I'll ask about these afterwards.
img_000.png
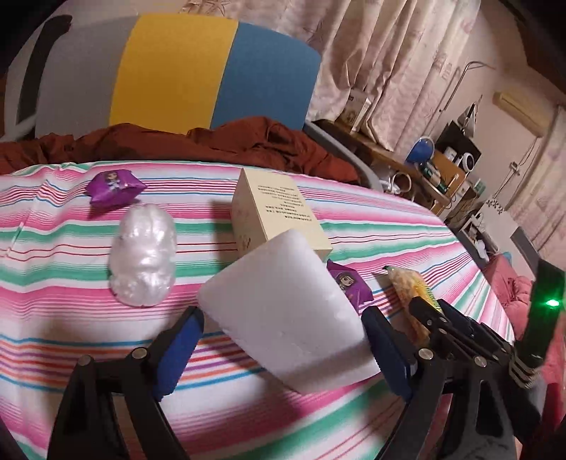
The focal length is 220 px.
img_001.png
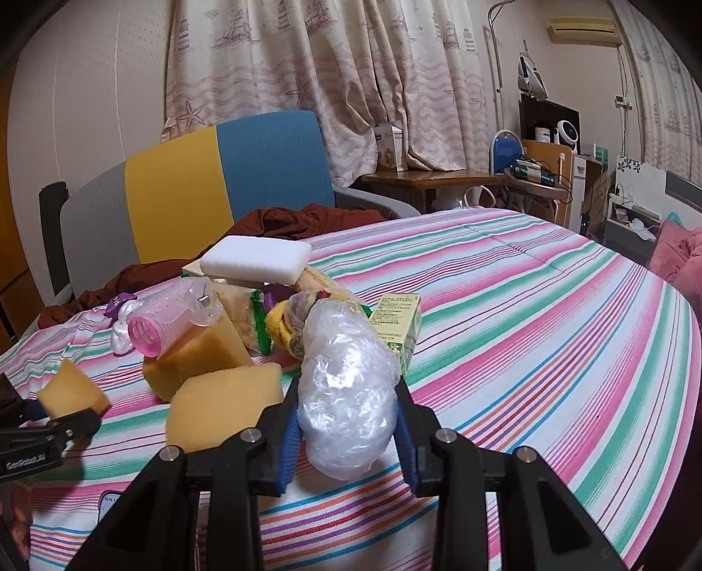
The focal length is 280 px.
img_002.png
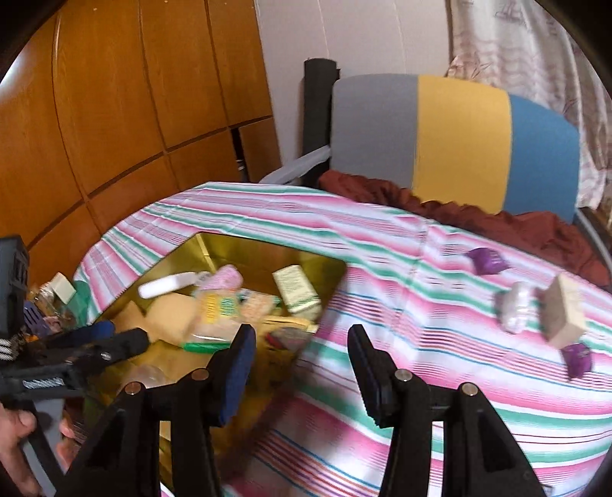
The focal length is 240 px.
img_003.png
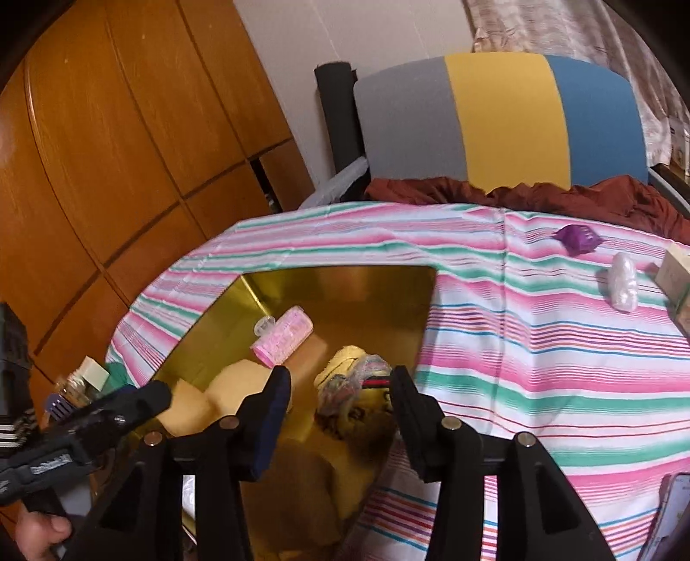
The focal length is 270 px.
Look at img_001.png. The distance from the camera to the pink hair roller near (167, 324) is fourteen centimetres.
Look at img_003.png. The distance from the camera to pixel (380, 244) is thirty-eight centimetres.
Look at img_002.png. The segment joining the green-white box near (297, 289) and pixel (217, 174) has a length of one hundred one centimetres.
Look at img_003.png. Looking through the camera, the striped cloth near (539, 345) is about eighteen centimetres away.
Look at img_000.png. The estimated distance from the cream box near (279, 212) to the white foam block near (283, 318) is eight centimetres.
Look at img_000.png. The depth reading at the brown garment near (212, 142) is thirty-six centimetres.
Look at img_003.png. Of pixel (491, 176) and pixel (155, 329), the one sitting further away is pixel (491, 176).
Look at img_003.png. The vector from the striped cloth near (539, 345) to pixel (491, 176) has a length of seventy-seven centimetres.
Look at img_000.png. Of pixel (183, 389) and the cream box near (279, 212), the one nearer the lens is pixel (183, 389).
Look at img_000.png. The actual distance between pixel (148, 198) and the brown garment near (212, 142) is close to twenty-three centimetres.
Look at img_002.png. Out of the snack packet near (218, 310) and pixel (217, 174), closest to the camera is the snack packet near (218, 310).
